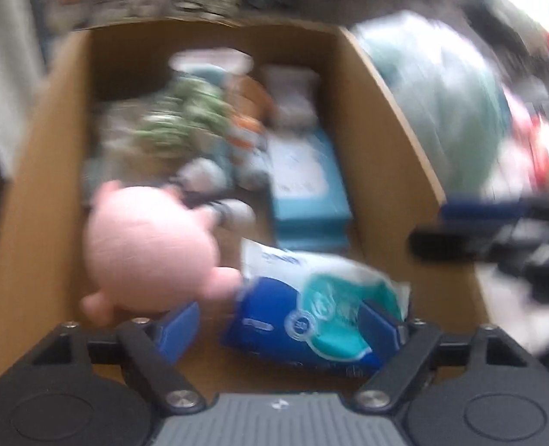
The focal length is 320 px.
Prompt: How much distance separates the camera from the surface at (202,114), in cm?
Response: Roughly 22.7cm.

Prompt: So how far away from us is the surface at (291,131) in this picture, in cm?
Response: About 30.2cm from the camera.

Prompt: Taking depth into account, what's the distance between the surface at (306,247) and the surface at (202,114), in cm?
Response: Looks like 13.6cm.

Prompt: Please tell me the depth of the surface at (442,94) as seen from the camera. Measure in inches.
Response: The surface at (442,94) sits about 9.1in away.

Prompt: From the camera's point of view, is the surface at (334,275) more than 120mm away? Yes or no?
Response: yes

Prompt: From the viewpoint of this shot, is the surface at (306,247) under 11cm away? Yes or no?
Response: no

